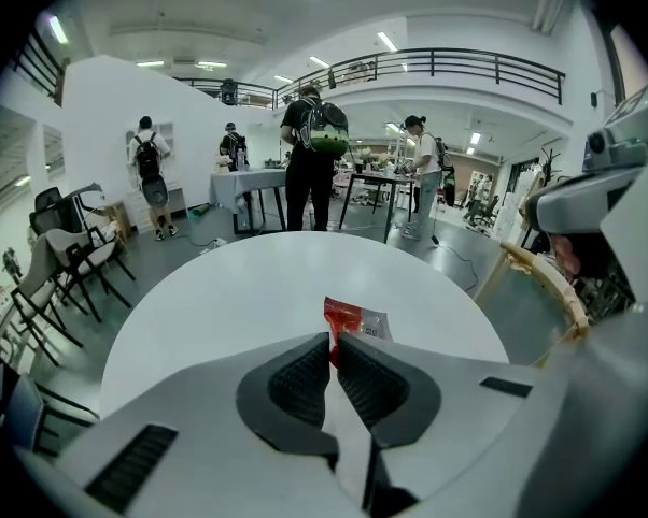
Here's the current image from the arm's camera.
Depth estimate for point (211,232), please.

7 feet

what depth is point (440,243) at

7 feet

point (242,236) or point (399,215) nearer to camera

point (242,236)

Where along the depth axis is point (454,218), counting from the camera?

11 feet

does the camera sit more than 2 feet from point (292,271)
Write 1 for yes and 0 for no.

0

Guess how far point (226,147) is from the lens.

9 feet

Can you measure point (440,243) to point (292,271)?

9 feet

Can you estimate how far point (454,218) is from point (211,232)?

17 feet

